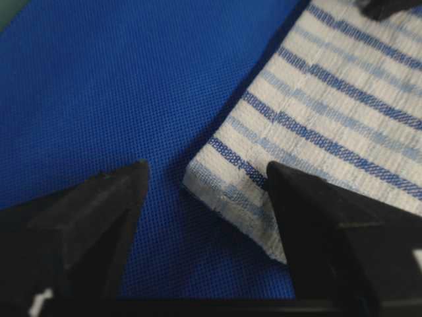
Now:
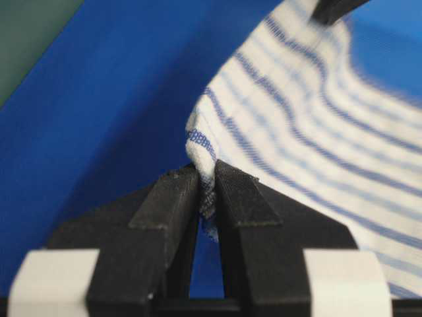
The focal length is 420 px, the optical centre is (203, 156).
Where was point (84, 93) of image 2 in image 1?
[107, 43]
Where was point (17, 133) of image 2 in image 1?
[12, 91]
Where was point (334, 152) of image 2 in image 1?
out of view
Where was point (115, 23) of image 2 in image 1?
out of view
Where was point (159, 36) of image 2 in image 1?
out of view
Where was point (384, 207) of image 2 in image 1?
out of view
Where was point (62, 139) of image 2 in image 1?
[75, 106]
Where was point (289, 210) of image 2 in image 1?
on the gripper
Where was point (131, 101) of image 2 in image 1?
[173, 60]
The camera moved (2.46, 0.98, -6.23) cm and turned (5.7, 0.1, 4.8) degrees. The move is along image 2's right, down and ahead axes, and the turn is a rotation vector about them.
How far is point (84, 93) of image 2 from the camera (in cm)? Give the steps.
Same point in image 1: (107, 43)
Lens distortion: small
Without the rotation = (107, 43) rotated by (-5.7, -0.1, -4.8) degrees = (101, 95)
Disparity in x = 101 - 84 = 17 px
Pixels from centre = 101 - 203 = -102 px
Depth = (focal length * move right - pixels from centre * move ahead) / disparity = (420 * 2.46 - (-102) * (-6.23)) / 17 = (1033.2 - 635.46) / 17 = 397.74 / 17 = 23.4 cm
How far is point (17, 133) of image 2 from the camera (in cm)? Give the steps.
Same point in image 1: (12, 91)
Lens distortion: small
Without the rotation = (12, 91) rotated by (-5.7, -0.1, -4.8) degrees = (10, 149)
Disparity in y = 149 - 133 = 16 px
Pixels from centre = 149 - 156 = -7 px
Depth = (focal length * move down - pixels from centre * move ahead) / disparity = (420 * 0.98 - (-7) * (-6.23)) / 16 = (411.6 - 43.61) / 16 = 367.99 / 16 = 23.0 cm
